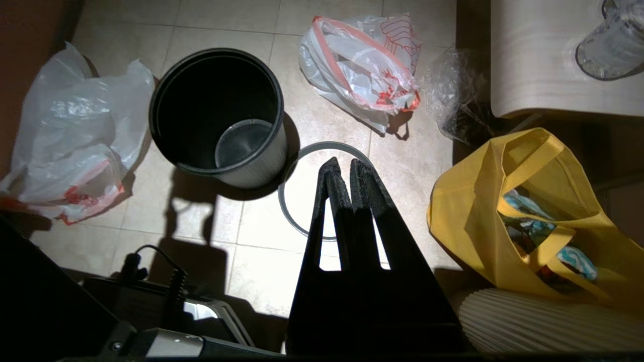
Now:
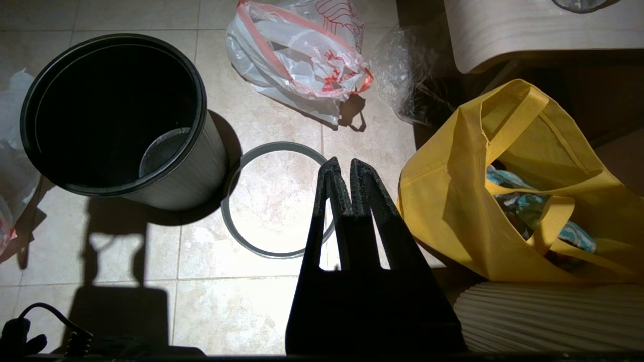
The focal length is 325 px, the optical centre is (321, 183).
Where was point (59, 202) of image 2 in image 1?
[152, 168]
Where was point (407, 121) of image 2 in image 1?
[448, 137]
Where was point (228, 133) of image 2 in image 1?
[290, 128]
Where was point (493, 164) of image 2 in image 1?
[515, 190]
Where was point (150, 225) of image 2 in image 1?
[219, 197]
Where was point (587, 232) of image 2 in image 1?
[591, 260]
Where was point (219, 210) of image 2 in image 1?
[276, 192]
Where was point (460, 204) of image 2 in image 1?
[481, 219]
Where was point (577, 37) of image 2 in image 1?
[594, 101]
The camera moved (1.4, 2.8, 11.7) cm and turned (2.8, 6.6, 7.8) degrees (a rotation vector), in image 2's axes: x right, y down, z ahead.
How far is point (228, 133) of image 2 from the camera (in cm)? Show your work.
In image 1: (290, 128)
Lens distortion: small
Corrected for the turn = (290, 128) rotated by (-2.8, -6.6, -7.8) degrees = (246, 151)
Shift in x = 246 - 228 = 18 px
Pixels from centre = 246 - 321 = -75 px
Depth = (focal length * move right - pixels from centre * move ahead) / shift = (325 * 1.4 - (-75) * 11.7) / 18 = (455 - (-877.5)) / 18 = 1332.5 / 18 = 74.0 cm
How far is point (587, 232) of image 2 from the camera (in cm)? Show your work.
In image 1: (591, 260)
Lens distortion: too large to triangulate
Estimated depth ≈ 50.4 cm
